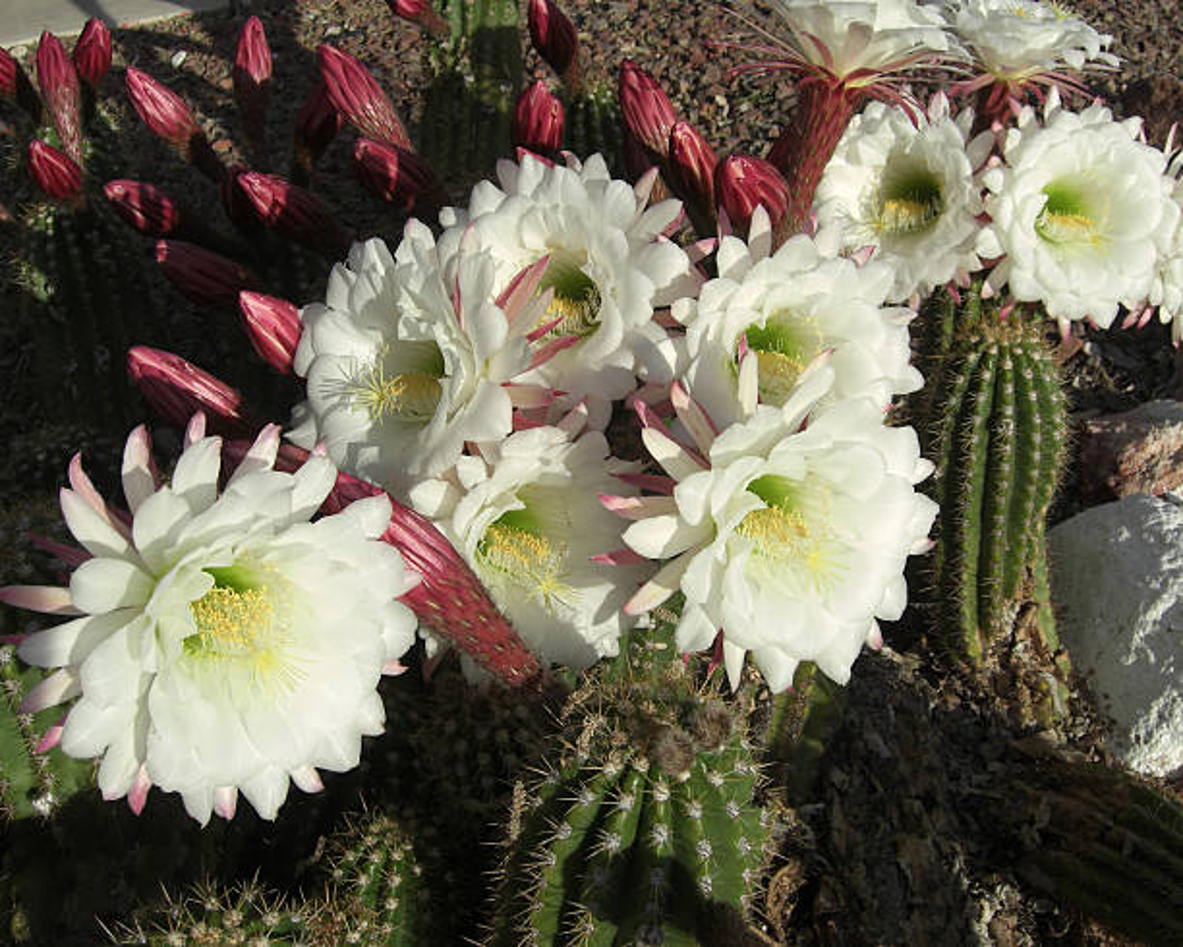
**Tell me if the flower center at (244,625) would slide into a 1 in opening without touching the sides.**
No.

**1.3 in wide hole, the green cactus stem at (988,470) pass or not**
No.

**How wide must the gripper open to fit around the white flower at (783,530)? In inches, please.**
5.4

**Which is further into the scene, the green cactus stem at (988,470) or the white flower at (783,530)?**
green cactus stem

